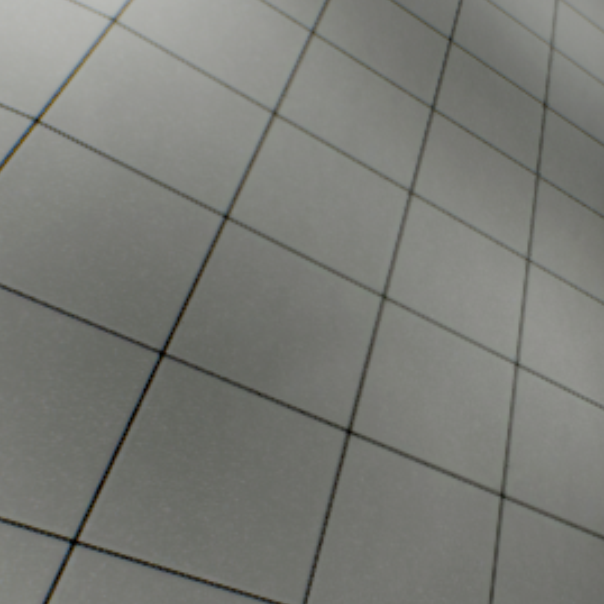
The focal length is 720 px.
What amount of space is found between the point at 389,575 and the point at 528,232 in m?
1.52

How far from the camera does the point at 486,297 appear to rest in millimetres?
2420

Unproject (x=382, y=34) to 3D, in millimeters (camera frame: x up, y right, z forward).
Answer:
(1017, 352, 3019)

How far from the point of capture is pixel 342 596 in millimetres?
1652

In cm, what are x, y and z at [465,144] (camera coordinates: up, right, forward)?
(60, 66, 285)

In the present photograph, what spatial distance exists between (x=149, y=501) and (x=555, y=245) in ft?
6.02

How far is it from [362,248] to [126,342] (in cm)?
81

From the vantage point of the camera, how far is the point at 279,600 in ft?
5.25

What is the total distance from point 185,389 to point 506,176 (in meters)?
1.65

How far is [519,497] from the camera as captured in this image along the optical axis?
78.5 inches

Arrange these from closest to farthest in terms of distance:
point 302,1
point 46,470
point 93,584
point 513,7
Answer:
point 93,584 < point 46,470 < point 302,1 < point 513,7

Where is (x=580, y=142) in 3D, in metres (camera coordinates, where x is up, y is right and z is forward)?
(0.72, 1.27, 3.23)

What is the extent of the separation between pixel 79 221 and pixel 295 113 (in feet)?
2.85

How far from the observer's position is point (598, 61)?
3.73 metres

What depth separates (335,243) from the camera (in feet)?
7.53

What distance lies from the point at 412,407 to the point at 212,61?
1275 millimetres

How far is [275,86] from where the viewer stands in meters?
2.59

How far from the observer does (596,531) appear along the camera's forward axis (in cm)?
202

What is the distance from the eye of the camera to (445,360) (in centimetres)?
219

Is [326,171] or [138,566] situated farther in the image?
[326,171]

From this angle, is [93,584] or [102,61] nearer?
[93,584]

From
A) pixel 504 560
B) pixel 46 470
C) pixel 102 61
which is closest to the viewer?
pixel 46 470

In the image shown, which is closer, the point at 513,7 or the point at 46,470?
the point at 46,470
